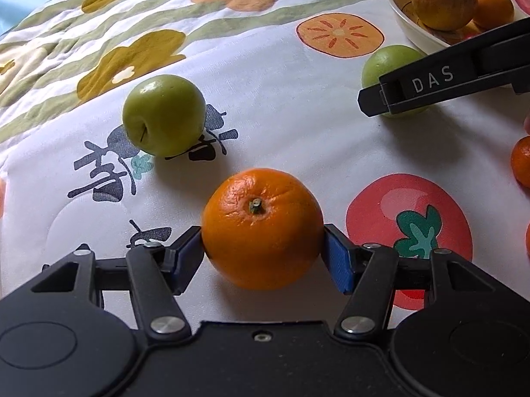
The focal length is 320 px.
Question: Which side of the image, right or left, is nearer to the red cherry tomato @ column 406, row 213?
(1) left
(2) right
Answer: (2)

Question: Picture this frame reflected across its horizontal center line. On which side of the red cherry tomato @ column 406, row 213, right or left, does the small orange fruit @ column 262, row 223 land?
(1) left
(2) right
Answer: (1)

